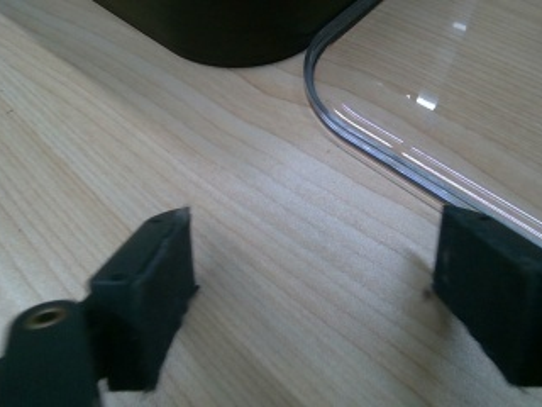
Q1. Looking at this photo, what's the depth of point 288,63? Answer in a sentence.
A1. In this image, the depth of point 288,63 is roughly 15.0 cm.

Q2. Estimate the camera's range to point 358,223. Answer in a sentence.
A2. From the lens, point 358,223 is about 11.5 cm away.

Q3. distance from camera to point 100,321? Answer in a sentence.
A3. In this image, the depth of point 100,321 is roughly 6.3 cm.

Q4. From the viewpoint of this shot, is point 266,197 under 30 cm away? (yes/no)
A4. Yes.

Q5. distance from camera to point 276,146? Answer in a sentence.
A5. Point 276,146 lies at roughly 13.0 cm from the camera.

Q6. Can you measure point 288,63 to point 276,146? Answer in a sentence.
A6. The distance from point 288,63 to point 276,146 is 4.3 cm.

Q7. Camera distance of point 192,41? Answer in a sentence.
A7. Seen from the camera, point 192,41 lies at a depth of 14.3 cm.

